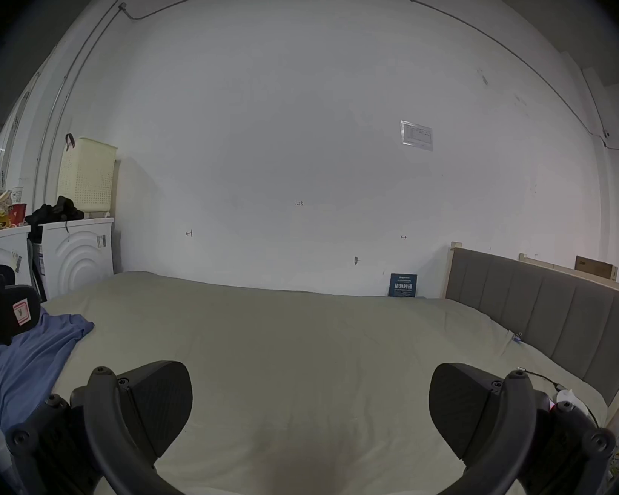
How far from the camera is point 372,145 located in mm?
1096

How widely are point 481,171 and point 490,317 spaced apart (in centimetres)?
101.1

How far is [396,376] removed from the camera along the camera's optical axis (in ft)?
1.441

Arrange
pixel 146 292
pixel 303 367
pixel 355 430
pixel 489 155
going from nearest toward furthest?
pixel 355 430
pixel 303 367
pixel 146 292
pixel 489 155

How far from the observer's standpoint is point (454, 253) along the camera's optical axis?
1.067 metres

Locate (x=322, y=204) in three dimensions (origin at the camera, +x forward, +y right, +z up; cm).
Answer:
(113.0, 7.0, 23.0)

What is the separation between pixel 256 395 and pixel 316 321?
1.360 ft

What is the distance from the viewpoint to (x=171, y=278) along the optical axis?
1.081m

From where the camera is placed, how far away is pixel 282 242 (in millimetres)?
1149

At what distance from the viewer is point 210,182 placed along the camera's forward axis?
3.656 feet

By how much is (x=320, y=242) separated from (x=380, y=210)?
1.247 ft

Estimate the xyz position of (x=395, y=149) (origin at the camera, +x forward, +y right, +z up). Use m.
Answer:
(1.096, 0.493, 0.570)

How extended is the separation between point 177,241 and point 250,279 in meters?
0.518

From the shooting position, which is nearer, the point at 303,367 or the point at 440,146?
the point at 303,367

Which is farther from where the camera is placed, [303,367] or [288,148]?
[288,148]

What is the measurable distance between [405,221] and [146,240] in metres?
1.613

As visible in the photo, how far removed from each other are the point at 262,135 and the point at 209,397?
1.204m

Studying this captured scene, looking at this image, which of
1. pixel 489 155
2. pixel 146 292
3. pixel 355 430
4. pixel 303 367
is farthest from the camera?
pixel 489 155

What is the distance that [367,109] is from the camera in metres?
1.068

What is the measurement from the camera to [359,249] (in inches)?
45.49

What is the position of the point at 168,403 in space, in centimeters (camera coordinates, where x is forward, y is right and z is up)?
(5.6, -5.5, -5.9)

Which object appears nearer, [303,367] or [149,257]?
[303,367]

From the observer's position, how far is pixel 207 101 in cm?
105.9
